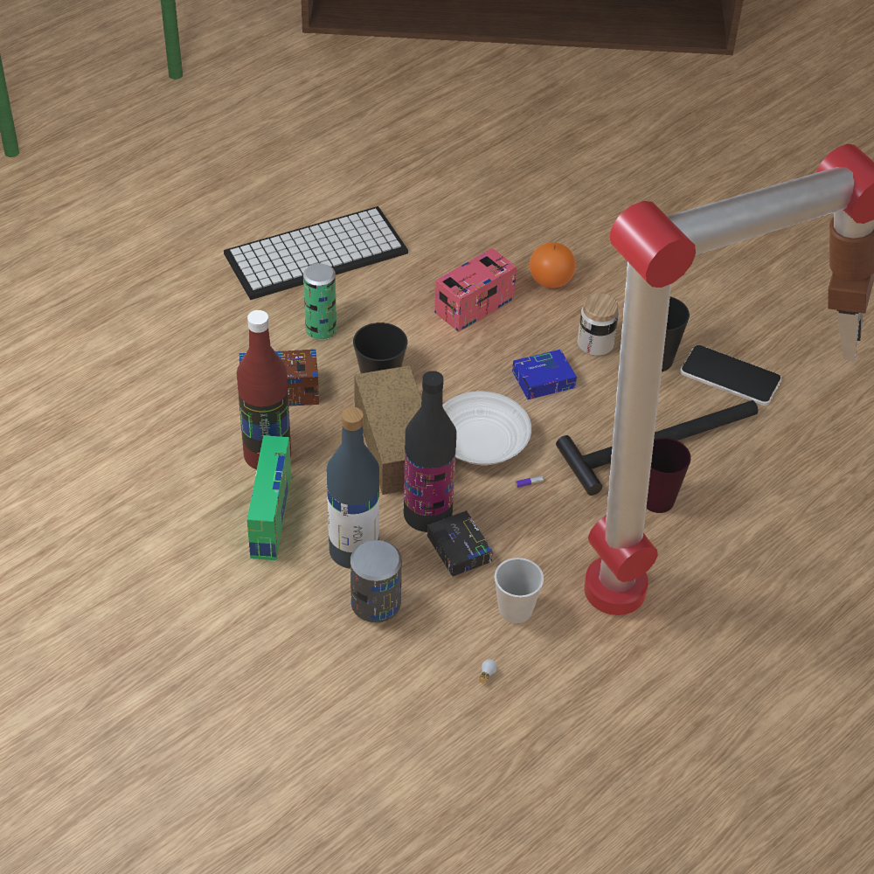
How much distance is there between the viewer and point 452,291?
2835 millimetres

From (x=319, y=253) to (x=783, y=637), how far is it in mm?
1078

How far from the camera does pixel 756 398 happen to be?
2783 mm

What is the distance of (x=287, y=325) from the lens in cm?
288.0

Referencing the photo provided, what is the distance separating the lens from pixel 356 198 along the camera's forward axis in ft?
10.202

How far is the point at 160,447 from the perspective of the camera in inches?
105.77

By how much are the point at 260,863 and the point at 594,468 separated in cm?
84.2

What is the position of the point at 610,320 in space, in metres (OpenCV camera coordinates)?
(0.289, -0.194, 2.797)

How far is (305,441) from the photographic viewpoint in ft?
8.867

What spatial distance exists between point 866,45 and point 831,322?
855 millimetres

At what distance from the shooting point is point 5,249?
2.990m

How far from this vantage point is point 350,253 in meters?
2.986

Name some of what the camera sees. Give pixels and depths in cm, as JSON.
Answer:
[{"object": "bowl", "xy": [488, 426], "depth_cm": 273.0}]

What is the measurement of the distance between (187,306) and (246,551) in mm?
552

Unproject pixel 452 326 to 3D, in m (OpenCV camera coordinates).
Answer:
(0.026, -0.190, 2.887)

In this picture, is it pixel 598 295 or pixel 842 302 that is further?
pixel 598 295

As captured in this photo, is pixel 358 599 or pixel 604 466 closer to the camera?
pixel 358 599

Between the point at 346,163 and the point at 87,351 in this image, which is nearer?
the point at 87,351
